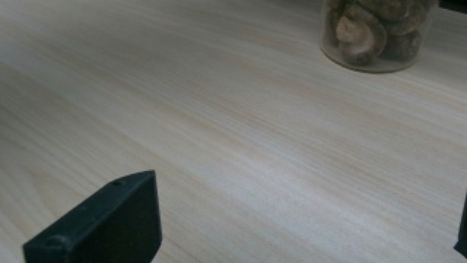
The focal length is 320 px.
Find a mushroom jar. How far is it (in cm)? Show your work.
Pixel: (377, 16)
Edges: (321, 29), (426, 29)
Size in pixels = 426 - 321 = 105 px
Physical size: about 5.8 cm
Depth = focal length * physical size / size in pixels = 320 * 5.8 / 105 = 17.7 cm
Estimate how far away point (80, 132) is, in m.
0.158
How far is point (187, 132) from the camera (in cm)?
15.8
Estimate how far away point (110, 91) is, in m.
0.179
